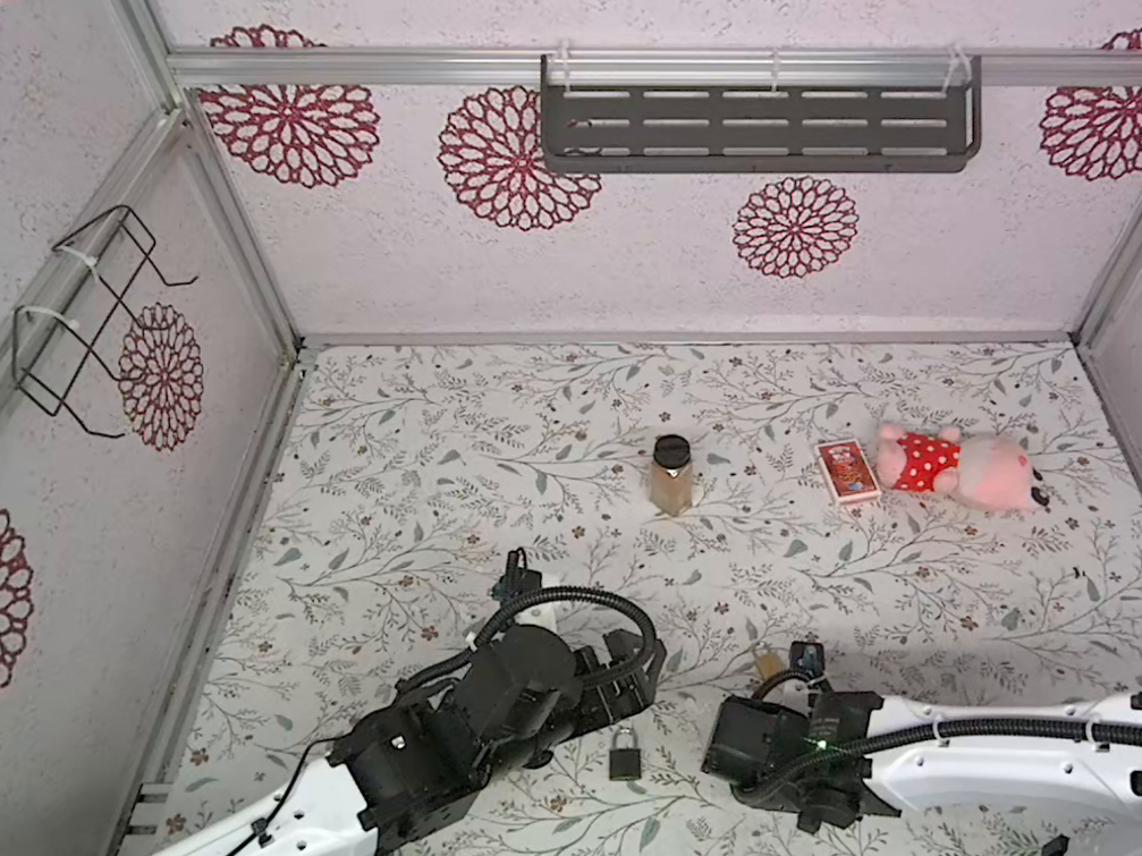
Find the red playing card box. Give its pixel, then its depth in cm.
(845, 465), 107.1 cm
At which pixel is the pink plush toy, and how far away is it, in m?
(995, 473), 1.008 m
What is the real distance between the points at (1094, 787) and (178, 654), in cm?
94.9
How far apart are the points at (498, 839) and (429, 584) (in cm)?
29.5
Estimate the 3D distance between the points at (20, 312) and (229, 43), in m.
0.392
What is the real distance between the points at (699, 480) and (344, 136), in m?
0.608
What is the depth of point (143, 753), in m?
0.907
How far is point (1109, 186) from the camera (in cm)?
109.1
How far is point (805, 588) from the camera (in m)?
0.985
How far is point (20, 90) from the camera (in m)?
0.750
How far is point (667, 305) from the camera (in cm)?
124.5
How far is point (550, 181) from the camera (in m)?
1.089
